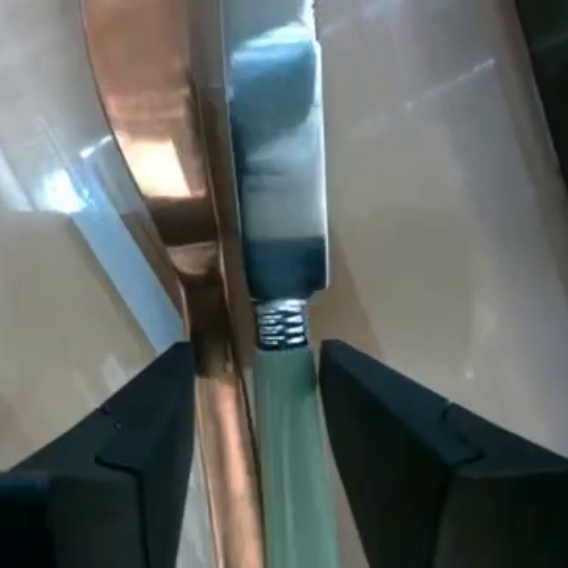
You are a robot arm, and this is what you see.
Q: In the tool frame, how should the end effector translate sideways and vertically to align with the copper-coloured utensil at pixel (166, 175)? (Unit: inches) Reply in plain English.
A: To center the copper-coloured utensil at pixel (166, 175) on the tool axis, the gripper moves 0.8 in left and 1.5 in up.
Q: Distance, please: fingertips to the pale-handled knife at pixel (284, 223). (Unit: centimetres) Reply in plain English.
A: The pale-handled knife at pixel (284, 223) is located 3.1 cm from the end effector's fingertips.
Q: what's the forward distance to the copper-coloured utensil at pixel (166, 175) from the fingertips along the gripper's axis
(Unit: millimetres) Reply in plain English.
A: The approach depth from the fingertips to the copper-coloured utensil at pixel (166, 175) is about 13 mm.
